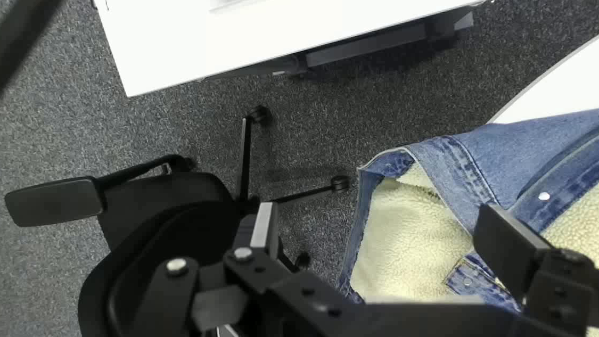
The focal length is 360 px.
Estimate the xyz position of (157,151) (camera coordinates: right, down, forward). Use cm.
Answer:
(-58.1, -7.0, 150.1)

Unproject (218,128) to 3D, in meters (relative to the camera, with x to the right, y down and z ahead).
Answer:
(-0.310, -0.154, 1.394)

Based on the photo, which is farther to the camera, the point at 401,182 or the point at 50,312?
the point at 50,312

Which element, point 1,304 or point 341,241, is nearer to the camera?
point 341,241

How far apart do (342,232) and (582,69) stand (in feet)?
3.341

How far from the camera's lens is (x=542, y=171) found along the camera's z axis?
0.404 metres

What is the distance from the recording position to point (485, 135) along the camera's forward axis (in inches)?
15.89

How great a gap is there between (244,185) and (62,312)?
4.839 ft

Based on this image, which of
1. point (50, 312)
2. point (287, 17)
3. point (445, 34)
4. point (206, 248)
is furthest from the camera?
point (50, 312)

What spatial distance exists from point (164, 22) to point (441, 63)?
0.886 m

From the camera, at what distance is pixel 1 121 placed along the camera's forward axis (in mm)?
1701

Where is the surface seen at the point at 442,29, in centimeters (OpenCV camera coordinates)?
(39.7, -38.5, 100.9)

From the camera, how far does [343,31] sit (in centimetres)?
45.9

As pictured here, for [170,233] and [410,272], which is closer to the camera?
[410,272]

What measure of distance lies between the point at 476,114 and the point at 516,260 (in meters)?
1.135

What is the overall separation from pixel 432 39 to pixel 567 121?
79.6 cm

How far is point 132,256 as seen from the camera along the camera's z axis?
1.659ft

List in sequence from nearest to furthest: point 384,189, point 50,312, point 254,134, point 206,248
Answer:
point 384,189 < point 206,248 < point 254,134 < point 50,312

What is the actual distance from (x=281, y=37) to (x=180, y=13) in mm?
148

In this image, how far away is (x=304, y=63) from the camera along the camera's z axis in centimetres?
117.2

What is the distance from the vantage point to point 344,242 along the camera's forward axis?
1.373 meters

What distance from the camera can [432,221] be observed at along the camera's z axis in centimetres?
49.2

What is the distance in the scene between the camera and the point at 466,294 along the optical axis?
0.445 meters
